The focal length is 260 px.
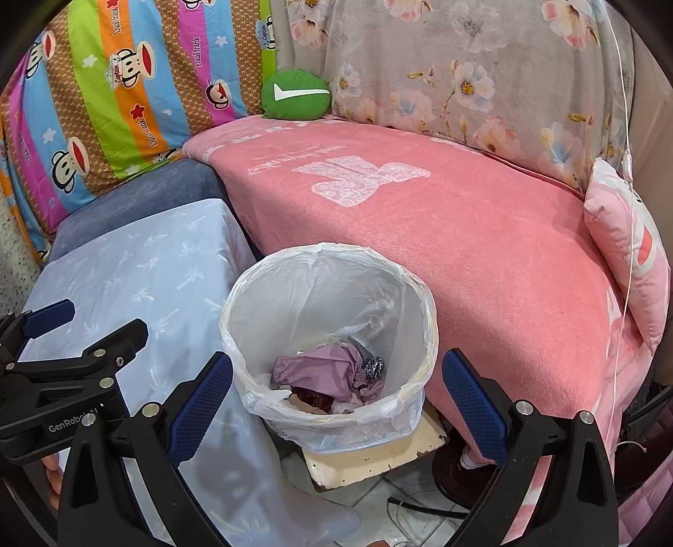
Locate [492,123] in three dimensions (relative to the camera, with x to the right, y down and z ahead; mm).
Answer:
(498, -514, 617)

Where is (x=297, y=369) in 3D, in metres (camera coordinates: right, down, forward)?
(-0.063, 0.134, 0.388)

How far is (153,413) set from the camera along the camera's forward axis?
0.06 meters

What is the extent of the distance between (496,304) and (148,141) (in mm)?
1258

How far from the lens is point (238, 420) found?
0.691 ft

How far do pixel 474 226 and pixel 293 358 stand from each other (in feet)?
1.19

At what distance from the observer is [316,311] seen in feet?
1.45

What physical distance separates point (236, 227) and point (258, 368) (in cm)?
32.4

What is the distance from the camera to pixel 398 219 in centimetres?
39.3

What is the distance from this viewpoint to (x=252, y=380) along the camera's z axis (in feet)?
0.75

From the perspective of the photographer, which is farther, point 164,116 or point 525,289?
point 164,116

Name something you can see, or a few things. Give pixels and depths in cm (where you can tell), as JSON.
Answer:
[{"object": "blanket-covered sofa", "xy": [463, 235], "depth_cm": 36.4}, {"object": "bin", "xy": [328, 337]}, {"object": "board", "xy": [379, 455], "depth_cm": 37.8}, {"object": "cloth-covered table", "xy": [139, 269], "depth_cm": 37.1}]

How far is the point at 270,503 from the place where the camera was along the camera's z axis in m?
0.16

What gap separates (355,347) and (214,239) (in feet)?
1.08

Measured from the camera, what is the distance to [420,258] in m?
0.32

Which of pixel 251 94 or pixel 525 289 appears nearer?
pixel 525 289

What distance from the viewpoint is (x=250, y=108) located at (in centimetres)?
103.5
